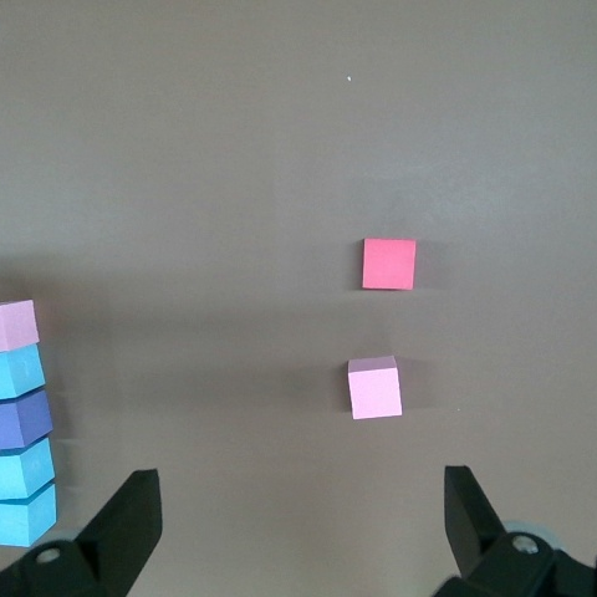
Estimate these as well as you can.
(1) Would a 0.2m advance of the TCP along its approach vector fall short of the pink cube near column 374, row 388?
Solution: yes
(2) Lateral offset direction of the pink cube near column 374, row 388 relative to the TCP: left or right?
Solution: Right!
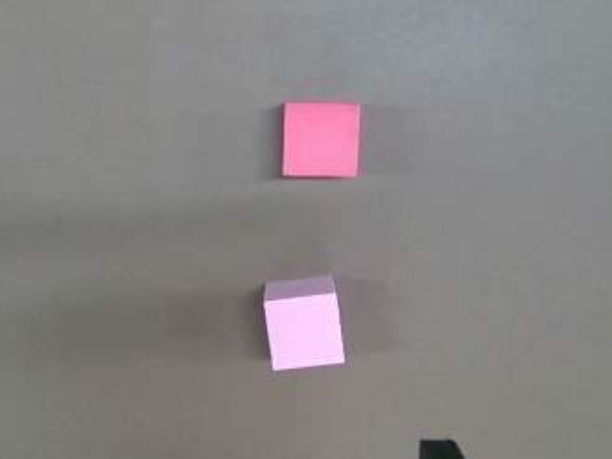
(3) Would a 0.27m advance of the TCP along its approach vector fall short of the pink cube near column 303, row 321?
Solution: yes
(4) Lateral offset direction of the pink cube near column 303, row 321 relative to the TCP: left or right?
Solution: Right!
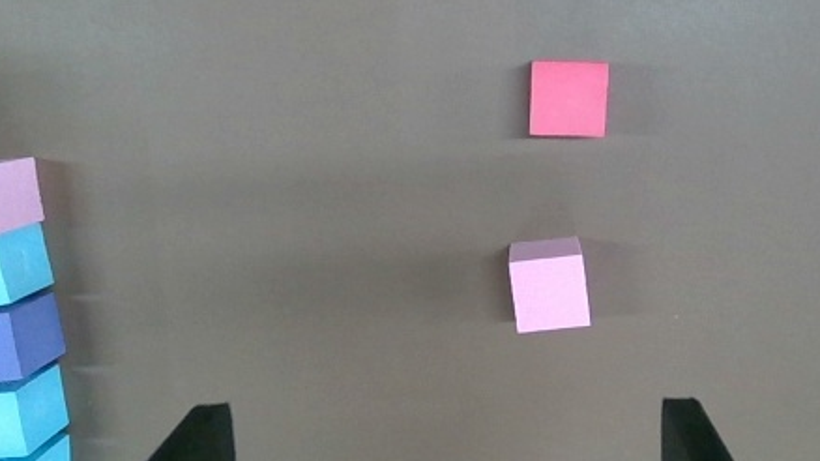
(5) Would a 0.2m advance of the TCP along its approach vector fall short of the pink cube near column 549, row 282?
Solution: yes
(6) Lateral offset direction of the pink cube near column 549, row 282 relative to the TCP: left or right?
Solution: Right!
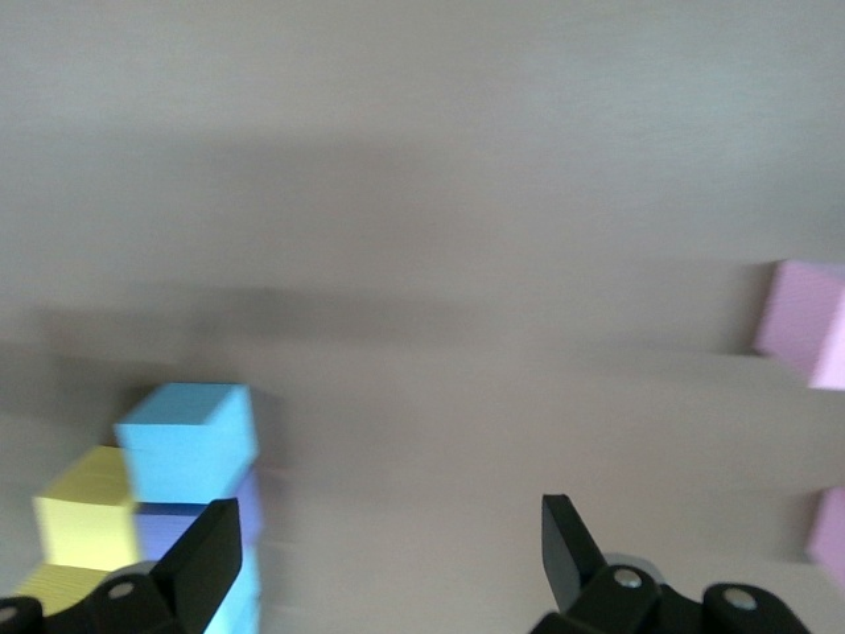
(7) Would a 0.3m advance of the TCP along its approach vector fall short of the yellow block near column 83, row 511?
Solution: no
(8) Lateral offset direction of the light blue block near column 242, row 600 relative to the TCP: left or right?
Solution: Left!
